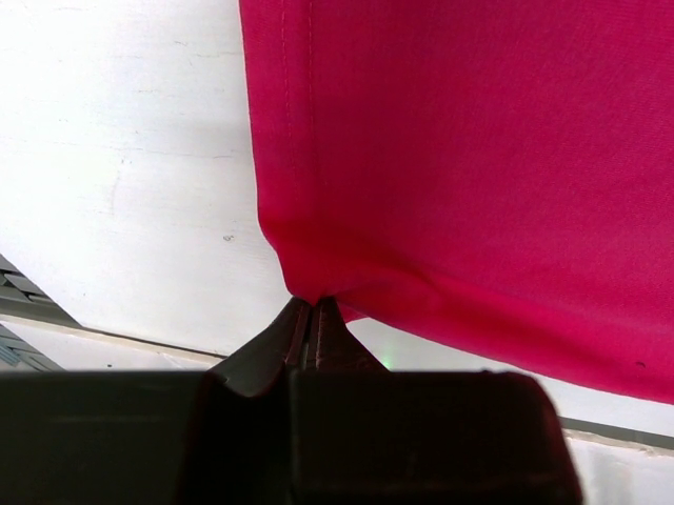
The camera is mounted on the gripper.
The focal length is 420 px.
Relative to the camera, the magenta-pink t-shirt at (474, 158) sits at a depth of 11 cm.
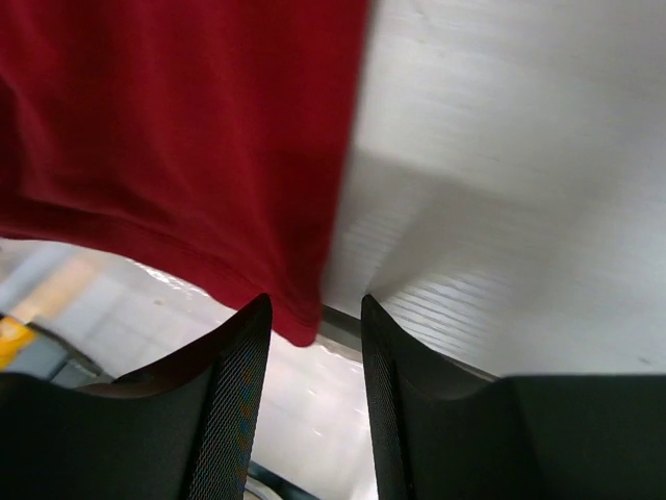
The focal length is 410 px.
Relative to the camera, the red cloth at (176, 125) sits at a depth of 11 cm.
